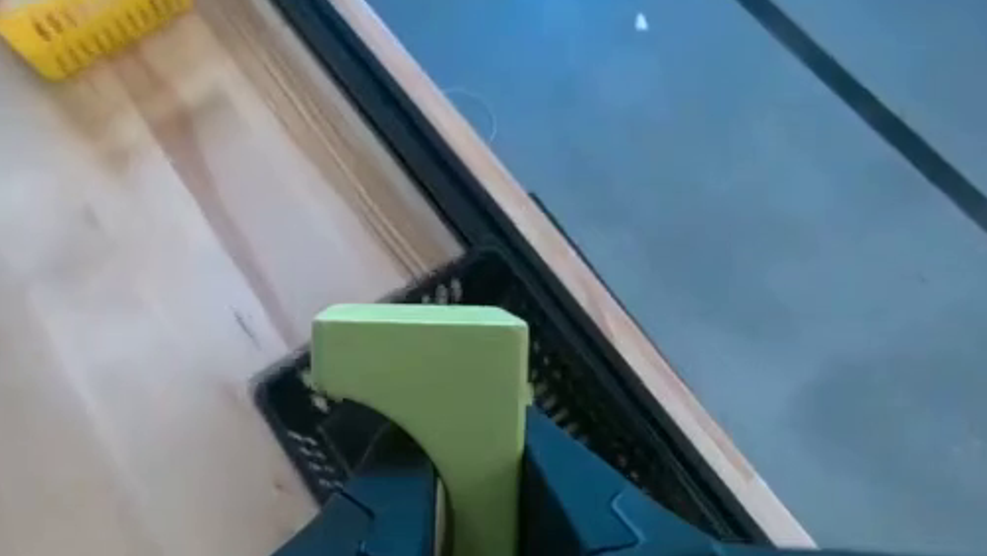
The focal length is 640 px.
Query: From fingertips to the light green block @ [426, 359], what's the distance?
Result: 0.026 meters
